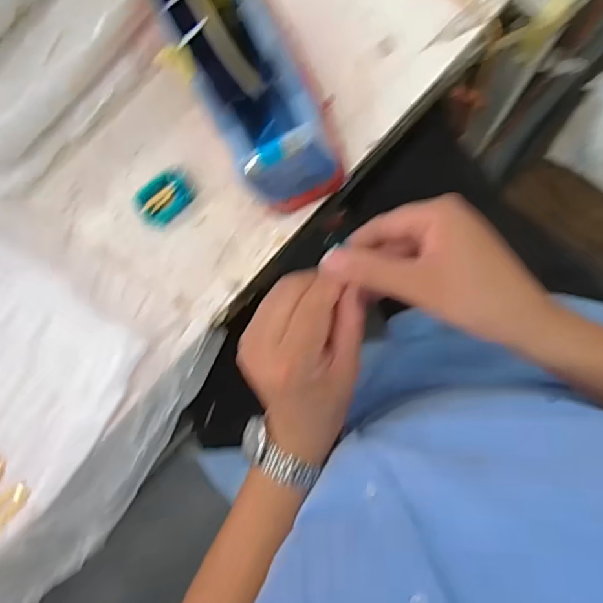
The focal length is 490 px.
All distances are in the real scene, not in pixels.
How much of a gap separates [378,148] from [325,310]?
0.148 meters

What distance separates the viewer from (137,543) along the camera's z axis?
5.714ft

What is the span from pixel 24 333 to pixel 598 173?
0.767 meters

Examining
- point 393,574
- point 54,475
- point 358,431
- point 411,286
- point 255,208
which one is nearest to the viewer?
point 393,574

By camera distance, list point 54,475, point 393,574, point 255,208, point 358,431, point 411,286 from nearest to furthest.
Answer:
point 393,574
point 411,286
point 358,431
point 255,208
point 54,475

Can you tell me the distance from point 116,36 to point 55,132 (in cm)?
9.5

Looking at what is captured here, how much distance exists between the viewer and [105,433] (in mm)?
439

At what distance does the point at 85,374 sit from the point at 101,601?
1608 millimetres

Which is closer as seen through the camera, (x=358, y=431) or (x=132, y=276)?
(x=358, y=431)

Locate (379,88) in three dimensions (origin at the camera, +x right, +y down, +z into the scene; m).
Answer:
(0.064, -0.173, 0.388)

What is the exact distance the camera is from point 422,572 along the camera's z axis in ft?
0.812

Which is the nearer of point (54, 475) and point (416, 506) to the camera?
point (416, 506)

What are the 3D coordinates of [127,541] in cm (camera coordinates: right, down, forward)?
(-58.8, 81.3, 173.9)

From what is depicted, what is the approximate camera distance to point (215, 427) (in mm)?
567

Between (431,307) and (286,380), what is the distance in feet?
0.346

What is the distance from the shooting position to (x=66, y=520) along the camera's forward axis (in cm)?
48.5

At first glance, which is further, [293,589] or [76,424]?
[76,424]

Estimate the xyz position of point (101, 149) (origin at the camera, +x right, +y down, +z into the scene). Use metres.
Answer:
(-0.169, -0.131, 0.426)

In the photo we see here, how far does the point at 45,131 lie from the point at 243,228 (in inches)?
7.03

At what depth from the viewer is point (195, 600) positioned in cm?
39.9

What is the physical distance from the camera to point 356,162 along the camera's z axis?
388 mm

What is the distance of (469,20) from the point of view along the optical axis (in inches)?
14.21

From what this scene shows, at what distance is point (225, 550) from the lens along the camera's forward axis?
0.400 m
